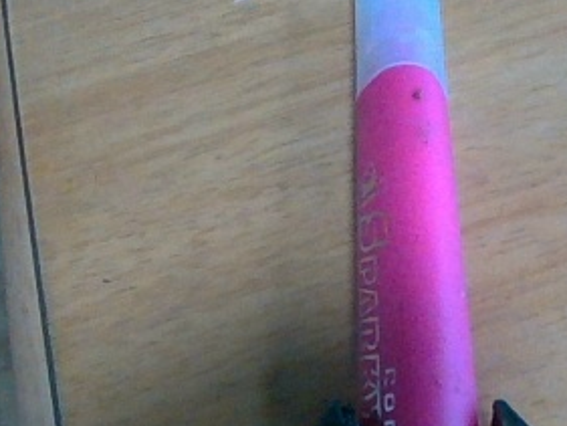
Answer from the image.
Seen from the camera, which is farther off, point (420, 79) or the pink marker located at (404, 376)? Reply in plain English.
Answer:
Between point (420, 79) and the pink marker located at (404, 376), the object deeper in the scene is point (420, 79).
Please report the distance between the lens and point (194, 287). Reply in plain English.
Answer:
Seen from the camera, point (194, 287) lies at a depth of 13cm.
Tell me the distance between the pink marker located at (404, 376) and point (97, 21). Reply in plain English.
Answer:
Taking depth into account, the pink marker located at (404, 376) and point (97, 21) are 11cm apart.
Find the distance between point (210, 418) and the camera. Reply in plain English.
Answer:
Along the camera's viewing axis, point (210, 418) is 11cm out.
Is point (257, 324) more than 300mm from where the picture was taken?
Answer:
No.
